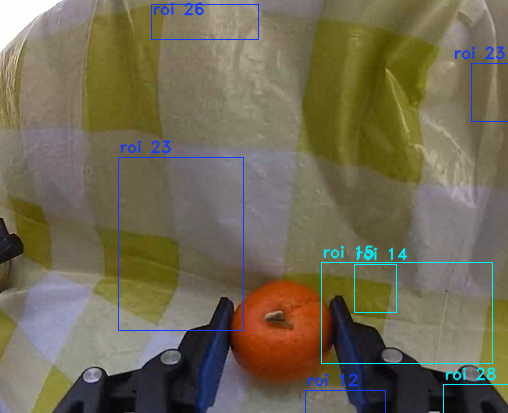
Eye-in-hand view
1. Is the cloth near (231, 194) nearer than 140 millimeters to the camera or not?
Yes.
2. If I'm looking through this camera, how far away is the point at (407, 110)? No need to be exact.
Roughly 76 millimeters.
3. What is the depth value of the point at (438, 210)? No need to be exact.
Roughly 86 millimeters.
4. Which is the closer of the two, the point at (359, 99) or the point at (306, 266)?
The point at (359, 99).
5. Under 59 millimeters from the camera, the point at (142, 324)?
No.
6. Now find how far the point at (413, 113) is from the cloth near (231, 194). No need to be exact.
Roughly 70 millimeters.
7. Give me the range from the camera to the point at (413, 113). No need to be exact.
Roughly 76 millimeters.
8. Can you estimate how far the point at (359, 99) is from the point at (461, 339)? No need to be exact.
Roughly 119 millimeters.
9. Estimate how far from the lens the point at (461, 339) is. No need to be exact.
Roughly 93 millimeters.
